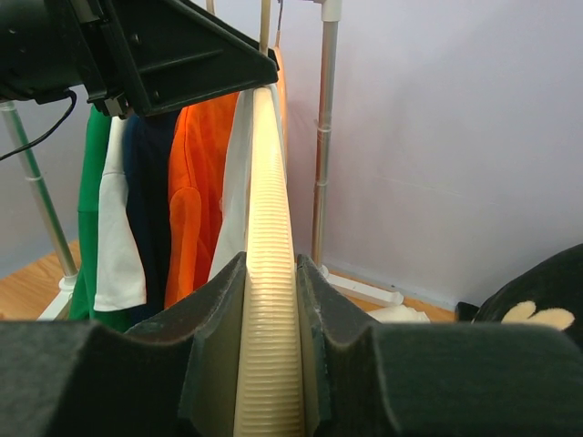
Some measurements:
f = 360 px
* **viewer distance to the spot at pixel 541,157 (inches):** 22.1
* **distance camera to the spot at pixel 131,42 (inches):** 7.2
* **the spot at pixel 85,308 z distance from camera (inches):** 18.5
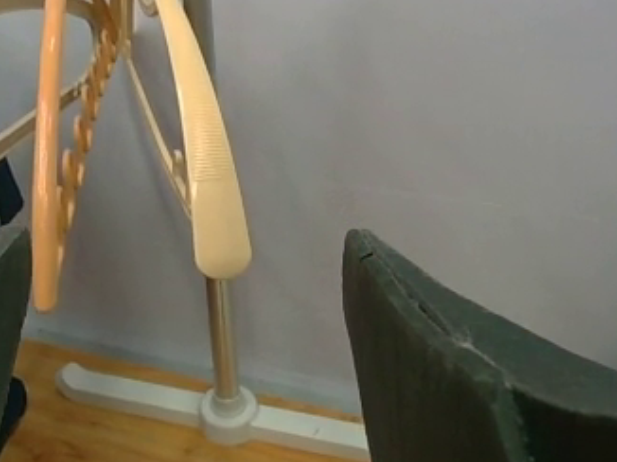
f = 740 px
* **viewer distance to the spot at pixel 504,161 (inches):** 25.6
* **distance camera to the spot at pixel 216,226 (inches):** 13.3
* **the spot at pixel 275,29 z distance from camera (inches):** 25.4
